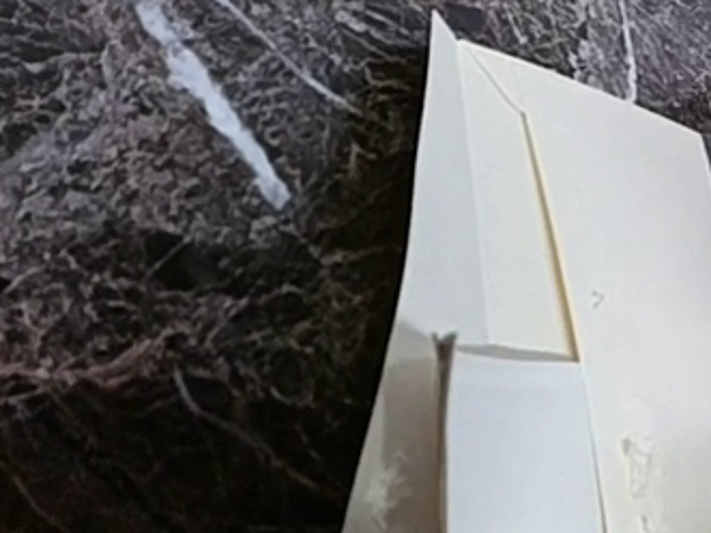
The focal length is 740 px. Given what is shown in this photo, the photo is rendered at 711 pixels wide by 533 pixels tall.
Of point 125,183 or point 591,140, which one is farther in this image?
point 591,140

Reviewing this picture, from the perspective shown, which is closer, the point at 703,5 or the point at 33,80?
the point at 33,80

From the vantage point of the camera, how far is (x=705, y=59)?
0.237 metres

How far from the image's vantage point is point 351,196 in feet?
0.427

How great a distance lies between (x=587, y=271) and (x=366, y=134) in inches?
2.54

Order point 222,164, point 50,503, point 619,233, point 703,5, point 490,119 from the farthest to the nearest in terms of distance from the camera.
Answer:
point 703,5
point 619,233
point 490,119
point 222,164
point 50,503

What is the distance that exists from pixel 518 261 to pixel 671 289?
0.062 metres

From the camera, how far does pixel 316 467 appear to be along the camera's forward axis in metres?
0.115

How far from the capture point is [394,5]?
0.146 meters

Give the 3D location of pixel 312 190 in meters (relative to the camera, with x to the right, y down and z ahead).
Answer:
(-0.007, -0.013, 0.125)

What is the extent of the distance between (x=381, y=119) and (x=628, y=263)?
3.05 inches

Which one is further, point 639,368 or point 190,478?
point 639,368

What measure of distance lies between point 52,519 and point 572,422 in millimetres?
106

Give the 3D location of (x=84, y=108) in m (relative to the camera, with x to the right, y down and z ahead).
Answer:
(-0.041, -0.023, 0.104)

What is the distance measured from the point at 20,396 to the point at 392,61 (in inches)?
3.68

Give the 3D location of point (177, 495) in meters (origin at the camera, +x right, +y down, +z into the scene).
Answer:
(-0.026, 0.033, 0.101)

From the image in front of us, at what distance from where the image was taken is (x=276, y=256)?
118 mm

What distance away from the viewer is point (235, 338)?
111mm

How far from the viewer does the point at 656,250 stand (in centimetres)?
18.4

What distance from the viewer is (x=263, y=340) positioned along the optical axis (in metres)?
0.114

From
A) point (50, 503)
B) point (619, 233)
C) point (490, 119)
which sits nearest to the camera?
point (50, 503)

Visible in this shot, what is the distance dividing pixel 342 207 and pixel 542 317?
0.170ft

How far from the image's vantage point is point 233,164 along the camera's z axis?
4.60 inches
